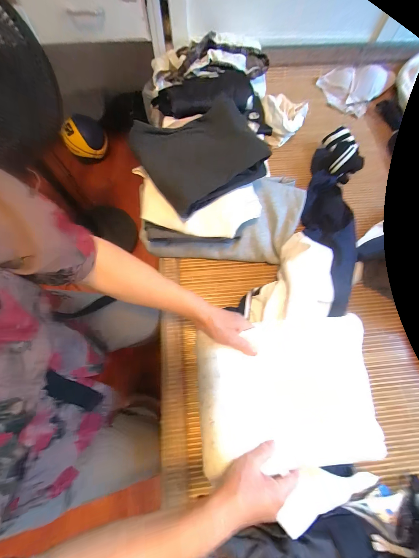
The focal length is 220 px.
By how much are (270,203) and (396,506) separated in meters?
0.649

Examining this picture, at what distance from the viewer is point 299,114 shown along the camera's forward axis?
0.676 metres

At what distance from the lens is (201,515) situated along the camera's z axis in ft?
0.857

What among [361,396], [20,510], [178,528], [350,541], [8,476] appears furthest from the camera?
[361,396]

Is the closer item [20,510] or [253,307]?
[20,510]

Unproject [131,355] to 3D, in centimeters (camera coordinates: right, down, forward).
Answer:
(-26.9, 26.4, 75.0)

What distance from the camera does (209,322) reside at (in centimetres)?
36.2

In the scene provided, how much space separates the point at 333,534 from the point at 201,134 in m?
0.770

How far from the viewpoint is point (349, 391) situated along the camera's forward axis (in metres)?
0.459

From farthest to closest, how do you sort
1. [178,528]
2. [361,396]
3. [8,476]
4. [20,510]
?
[361,396]
[20,510]
[178,528]
[8,476]

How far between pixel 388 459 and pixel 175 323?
530 millimetres

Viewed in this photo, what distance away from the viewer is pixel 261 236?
0.551 meters

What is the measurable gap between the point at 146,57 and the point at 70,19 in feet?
0.750

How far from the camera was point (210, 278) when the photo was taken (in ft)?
1.866

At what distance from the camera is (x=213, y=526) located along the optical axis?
25.5 cm

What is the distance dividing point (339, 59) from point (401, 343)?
953 mm

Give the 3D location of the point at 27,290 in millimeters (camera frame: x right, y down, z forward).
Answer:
(-207, 13, 248)

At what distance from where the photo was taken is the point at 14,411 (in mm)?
229

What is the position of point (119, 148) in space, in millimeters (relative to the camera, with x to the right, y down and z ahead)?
(-484, -703, 1176)

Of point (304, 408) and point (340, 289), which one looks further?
point (340, 289)

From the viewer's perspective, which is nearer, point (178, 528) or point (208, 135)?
point (178, 528)

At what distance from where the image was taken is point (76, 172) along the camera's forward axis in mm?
1340

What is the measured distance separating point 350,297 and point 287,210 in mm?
276
